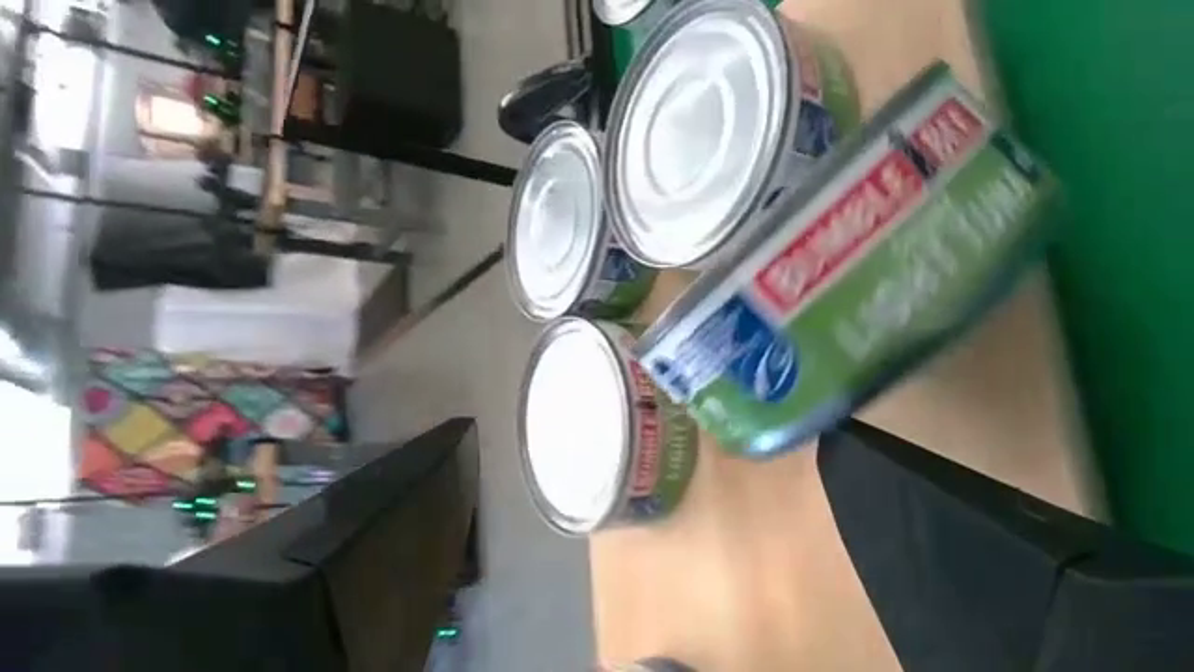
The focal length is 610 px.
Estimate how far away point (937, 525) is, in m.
0.074
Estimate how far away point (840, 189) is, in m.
0.099
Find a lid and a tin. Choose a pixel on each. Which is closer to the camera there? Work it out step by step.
Lid: pixel (556, 226), depth ~ 24.8 cm
Tin: pixel (607, 435), depth ~ 21.0 cm
Depths: 21.0 < 24.8
Closer: tin
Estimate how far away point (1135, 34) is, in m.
0.155
